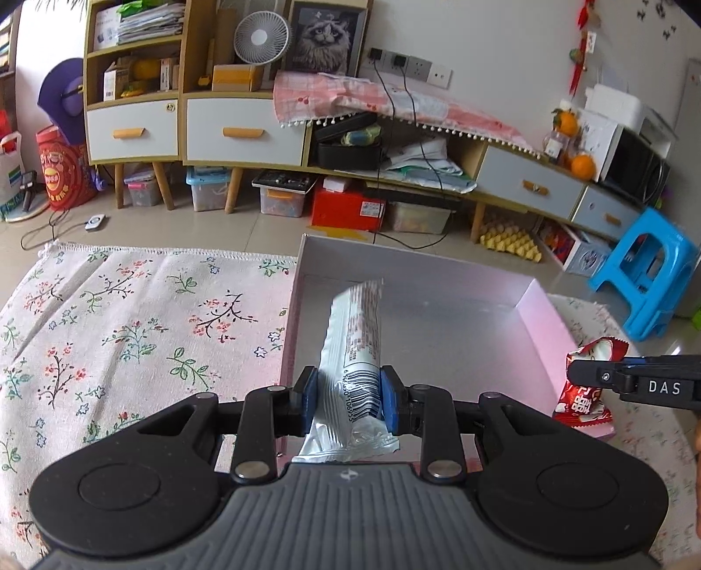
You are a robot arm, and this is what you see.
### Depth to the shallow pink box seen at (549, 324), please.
0.280 metres.

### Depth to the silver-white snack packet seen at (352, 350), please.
0.139 metres.

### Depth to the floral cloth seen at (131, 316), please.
0.227 metres.

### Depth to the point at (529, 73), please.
0.894 metres.

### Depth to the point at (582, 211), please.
1.003 metres.

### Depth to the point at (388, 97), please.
0.804 metres.

